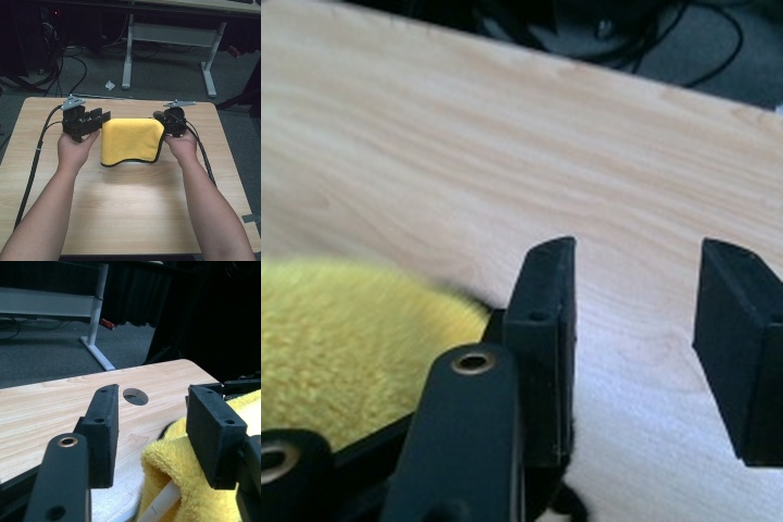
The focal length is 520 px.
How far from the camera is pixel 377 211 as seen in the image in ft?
0.987

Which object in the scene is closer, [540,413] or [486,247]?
[540,413]

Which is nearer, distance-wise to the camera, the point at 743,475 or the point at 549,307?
the point at 549,307

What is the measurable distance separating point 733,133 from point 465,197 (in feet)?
0.506

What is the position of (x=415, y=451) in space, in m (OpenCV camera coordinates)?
(-0.011, 0.021, 0.058)

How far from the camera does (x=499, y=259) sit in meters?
0.260

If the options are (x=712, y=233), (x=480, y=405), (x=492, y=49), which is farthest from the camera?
(x=492, y=49)

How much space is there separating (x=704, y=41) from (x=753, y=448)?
1.579 m

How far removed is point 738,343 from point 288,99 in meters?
0.395

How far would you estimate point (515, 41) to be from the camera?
1409 millimetres

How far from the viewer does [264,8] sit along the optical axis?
0.502 m

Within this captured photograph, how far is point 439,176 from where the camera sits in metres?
0.309

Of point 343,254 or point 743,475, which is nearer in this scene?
point 743,475

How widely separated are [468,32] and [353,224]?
4.310ft

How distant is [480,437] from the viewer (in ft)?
0.194

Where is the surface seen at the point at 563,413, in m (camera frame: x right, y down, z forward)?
(0.007, 0.024, 0.080)

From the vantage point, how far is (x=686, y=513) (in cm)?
17.2

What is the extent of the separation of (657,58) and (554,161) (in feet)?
4.206

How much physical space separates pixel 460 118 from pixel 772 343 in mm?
299

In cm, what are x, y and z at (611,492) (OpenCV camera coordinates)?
(3.2, 8.3, 18.2)

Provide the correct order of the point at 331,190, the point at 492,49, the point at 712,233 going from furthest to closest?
the point at 492,49, the point at 331,190, the point at 712,233

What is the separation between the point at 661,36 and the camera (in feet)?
4.835

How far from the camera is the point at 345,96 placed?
0.381 meters
